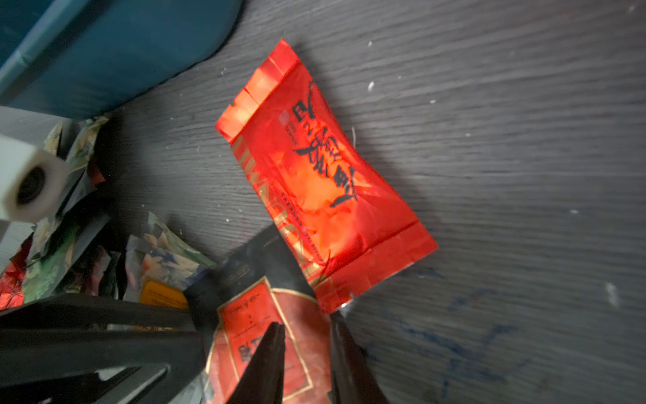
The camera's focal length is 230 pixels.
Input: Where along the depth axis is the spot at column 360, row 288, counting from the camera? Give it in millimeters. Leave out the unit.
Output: 89
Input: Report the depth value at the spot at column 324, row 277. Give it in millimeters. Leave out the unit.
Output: 94
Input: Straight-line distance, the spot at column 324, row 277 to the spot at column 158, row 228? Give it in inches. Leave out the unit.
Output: 5.0
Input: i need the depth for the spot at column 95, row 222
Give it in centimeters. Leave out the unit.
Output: 17.1
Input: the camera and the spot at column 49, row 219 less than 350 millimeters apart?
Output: Yep
